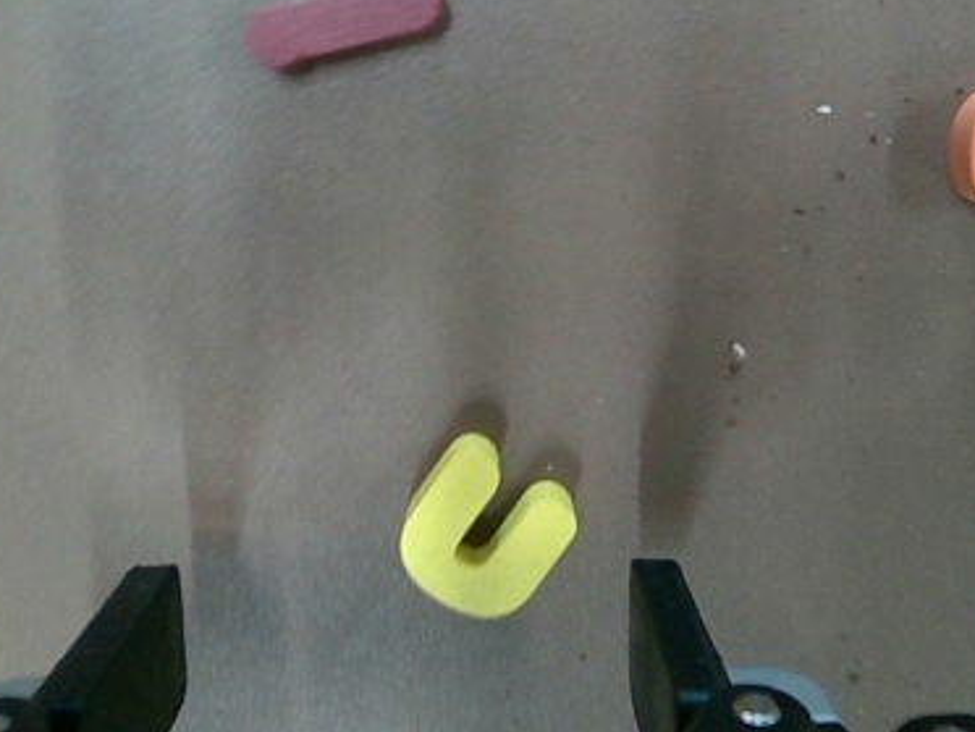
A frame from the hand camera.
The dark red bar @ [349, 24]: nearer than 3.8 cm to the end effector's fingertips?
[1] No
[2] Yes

1

